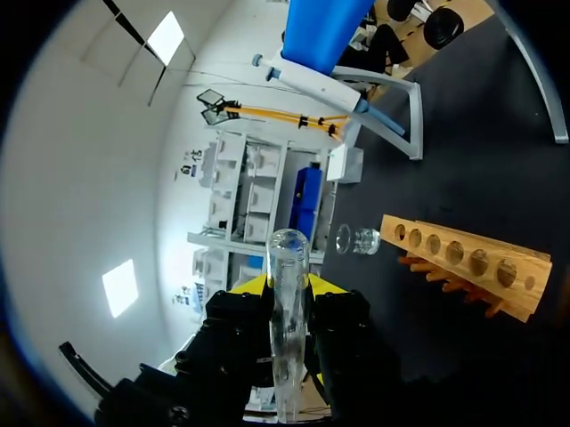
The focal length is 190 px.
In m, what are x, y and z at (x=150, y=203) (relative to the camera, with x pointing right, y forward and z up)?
(-1.901, 2.069, 0.060)

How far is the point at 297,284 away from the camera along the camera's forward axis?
100 mm

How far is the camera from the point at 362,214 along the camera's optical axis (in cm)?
47.7

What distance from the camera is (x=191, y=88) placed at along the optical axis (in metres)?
2.071

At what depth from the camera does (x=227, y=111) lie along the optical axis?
5.869 feet

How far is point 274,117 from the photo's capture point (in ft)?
5.485

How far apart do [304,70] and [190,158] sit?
244.6cm

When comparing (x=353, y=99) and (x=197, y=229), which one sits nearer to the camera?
(x=353, y=99)

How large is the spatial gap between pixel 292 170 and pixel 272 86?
3.921 ft

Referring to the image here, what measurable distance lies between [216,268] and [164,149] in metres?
1.789

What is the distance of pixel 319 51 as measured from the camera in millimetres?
152

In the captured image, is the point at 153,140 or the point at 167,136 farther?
the point at 167,136

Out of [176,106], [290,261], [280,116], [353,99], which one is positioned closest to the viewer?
[290,261]

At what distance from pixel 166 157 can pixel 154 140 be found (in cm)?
31.9

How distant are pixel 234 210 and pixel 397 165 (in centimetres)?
174.8

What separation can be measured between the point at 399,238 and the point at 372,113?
16.5cm

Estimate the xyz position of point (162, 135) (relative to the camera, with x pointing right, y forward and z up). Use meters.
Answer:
(-1.735, 2.022, 0.992)

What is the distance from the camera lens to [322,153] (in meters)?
1.866

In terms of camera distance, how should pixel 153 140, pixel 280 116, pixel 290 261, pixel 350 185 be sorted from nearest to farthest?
pixel 290 261, pixel 350 185, pixel 280 116, pixel 153 140

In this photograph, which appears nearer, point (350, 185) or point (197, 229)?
point (350, 185)

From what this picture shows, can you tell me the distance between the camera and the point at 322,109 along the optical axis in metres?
2.215

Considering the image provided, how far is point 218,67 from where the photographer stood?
2.071 metres

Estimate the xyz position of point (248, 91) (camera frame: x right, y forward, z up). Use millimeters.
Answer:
(-533, 2134, 1563)
